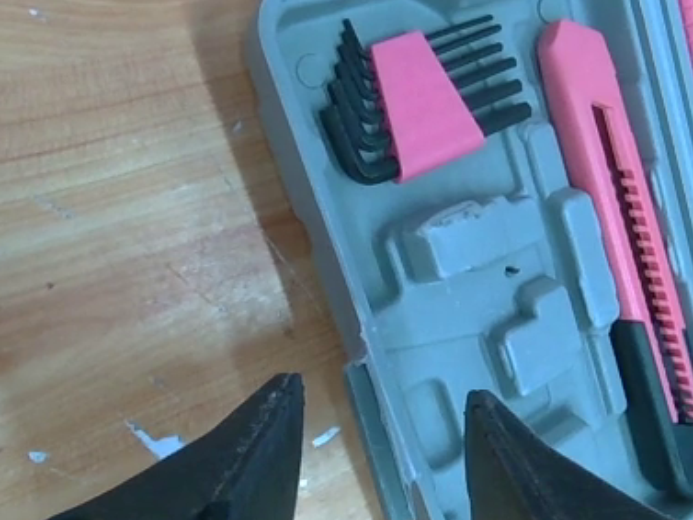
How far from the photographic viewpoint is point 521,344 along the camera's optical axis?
0.645ft

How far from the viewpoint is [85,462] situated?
16.4 cm

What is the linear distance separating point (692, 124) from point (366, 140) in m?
0.11

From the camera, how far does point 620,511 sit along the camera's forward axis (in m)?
0.08

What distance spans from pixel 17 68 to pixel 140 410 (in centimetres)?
8.0

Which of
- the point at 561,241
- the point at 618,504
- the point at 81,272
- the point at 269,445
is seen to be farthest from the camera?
the point at 561,241

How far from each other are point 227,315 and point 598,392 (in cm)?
12.2

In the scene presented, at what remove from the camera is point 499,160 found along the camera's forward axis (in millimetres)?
206

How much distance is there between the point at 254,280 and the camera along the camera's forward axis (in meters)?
0.18

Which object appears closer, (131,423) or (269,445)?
(269,445)

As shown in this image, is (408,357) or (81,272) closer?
(81,272)

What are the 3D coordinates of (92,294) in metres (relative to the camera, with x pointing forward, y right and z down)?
(0.165, -0.057, 0.008)

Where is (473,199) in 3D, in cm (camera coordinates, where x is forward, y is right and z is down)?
(20.0, 3.5, -1.7)

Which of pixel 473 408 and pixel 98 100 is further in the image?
pixel 98 100

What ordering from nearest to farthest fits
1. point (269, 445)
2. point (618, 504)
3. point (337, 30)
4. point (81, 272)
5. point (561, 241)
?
point (618, 504) → point (269, 445) → point (81, 272) → point (337, 30) → point (561, 241)

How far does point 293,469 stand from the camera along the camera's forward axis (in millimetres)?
129

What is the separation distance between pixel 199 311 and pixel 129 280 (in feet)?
0.06

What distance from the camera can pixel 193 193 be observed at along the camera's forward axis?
0.17 m

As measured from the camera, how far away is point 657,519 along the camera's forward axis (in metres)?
0.08

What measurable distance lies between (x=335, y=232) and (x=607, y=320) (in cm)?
9.8

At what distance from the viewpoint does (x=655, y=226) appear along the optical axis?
0.725ft

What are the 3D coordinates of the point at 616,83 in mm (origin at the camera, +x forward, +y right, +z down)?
(214, 81, -53)

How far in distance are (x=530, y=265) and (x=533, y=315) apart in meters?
0.01
